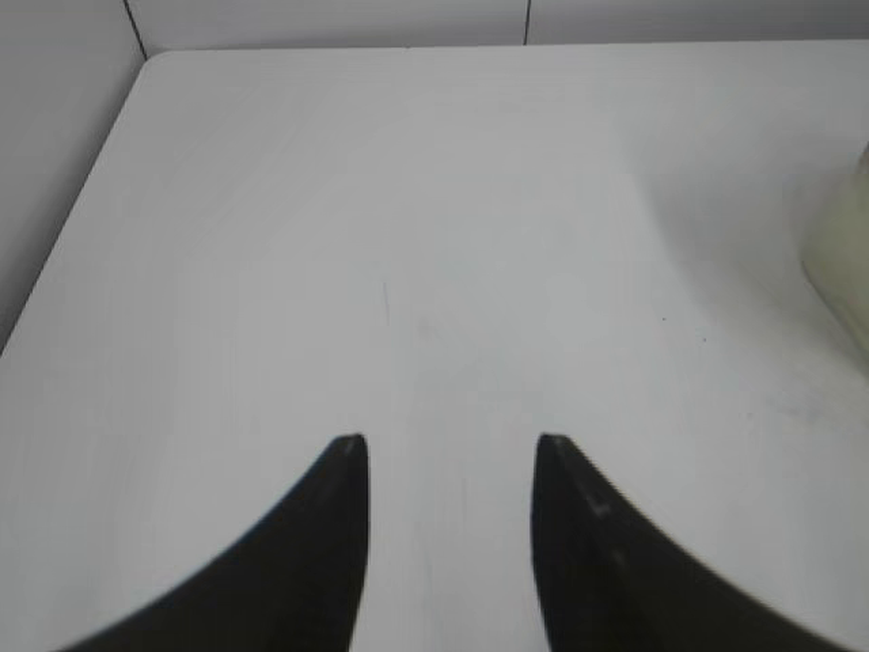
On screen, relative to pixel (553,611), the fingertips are higher.
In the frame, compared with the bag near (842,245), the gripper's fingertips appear lower.
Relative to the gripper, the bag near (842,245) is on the right.
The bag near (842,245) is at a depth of 40.1 cm.
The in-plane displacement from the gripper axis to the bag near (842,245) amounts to 23.8 cm to the right and 3.5 cm down.
